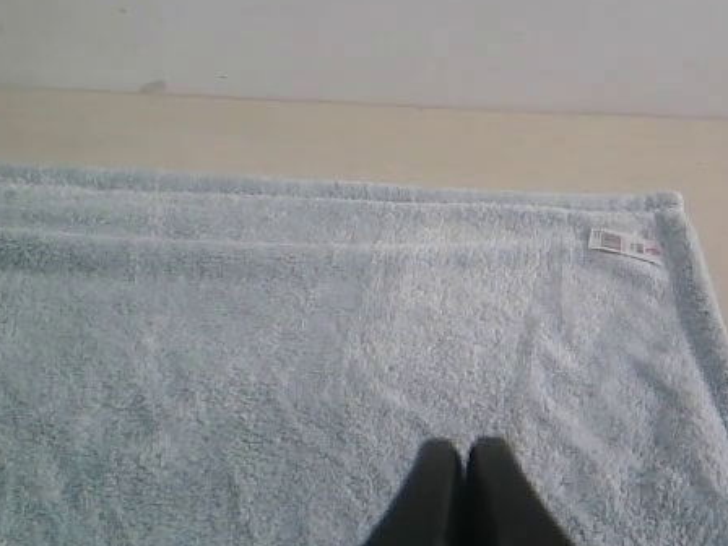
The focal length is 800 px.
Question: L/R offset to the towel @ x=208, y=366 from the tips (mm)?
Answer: left: 125 millimeters

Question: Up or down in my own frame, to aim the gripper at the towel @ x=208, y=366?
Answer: down

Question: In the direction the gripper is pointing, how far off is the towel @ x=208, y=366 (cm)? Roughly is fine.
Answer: roughly 25 centimeters

